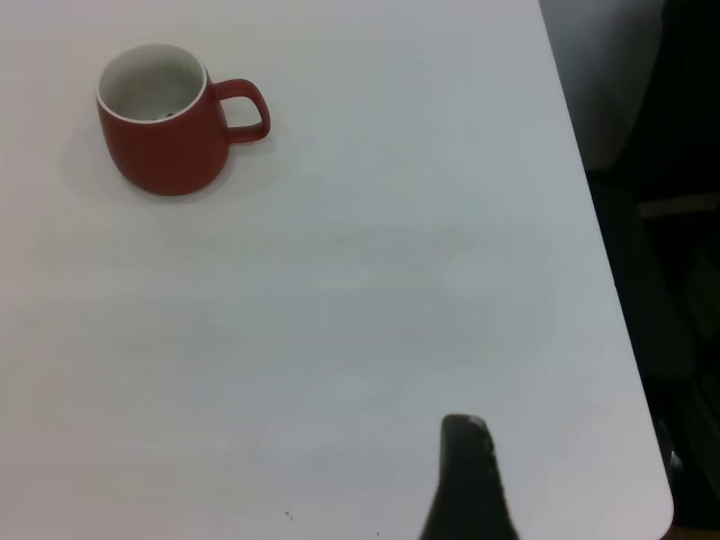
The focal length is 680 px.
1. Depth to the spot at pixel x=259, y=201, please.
I'd estimate 562mm.
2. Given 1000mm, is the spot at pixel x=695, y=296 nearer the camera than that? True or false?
true
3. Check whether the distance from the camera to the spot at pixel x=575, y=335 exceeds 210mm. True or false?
true
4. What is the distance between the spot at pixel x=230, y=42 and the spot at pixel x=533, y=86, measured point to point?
Best guess: 285mm.
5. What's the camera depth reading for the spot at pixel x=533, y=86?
It's 632mm away.
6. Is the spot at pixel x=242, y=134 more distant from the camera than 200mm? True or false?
true
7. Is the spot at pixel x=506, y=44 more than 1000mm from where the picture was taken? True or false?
false
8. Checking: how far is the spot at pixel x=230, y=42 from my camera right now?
About 647mm from the camera.
